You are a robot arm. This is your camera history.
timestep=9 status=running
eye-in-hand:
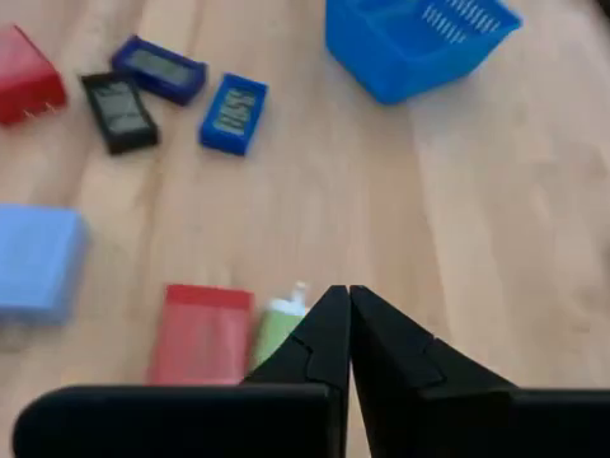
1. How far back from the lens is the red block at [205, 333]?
19.5 cm.
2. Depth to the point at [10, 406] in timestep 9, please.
18.8 cm.
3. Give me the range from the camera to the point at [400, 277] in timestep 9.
26.8 cm.
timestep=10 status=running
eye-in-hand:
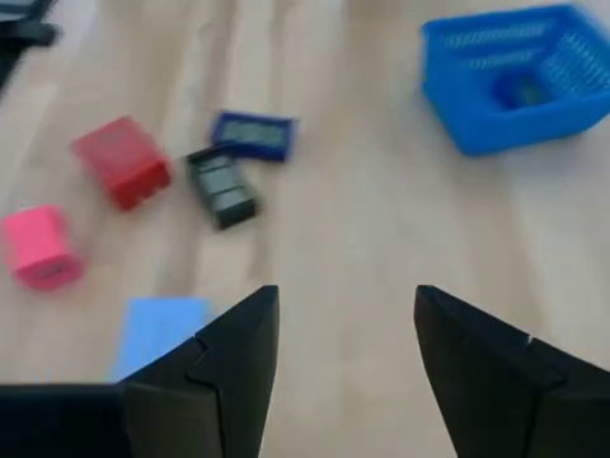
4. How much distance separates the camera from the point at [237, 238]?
28.4 cm.
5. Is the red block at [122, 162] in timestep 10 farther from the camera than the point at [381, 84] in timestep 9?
No.
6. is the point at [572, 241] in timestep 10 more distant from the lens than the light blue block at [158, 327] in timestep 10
Yes.
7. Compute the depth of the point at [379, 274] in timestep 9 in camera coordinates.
26.6 cm.
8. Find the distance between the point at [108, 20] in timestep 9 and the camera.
33.2 cm.
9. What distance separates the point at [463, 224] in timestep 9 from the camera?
30.2 cm.
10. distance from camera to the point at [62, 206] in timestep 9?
24.3 cm.
